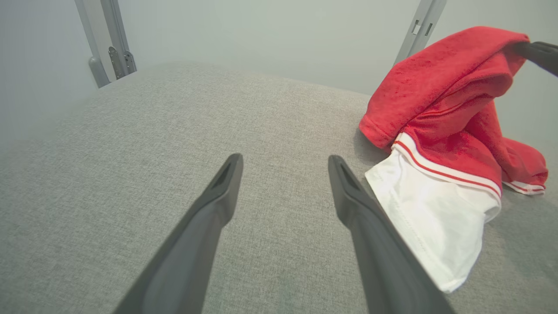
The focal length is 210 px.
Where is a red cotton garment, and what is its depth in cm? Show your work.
Position in the image: (430, 104)
Edges: (438, 42), (458, 183)
Span in the image = sqrt((458 - 438)**2 + (183 - 42)**2) = 142 px
Real span ~ 14.8 cm
Distance from the camera = focal length * real span / span in the image = 210 * 14.8 / 142 = 21.9 cm
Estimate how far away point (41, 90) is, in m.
0.574
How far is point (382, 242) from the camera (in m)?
0.064
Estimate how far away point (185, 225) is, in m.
0.070
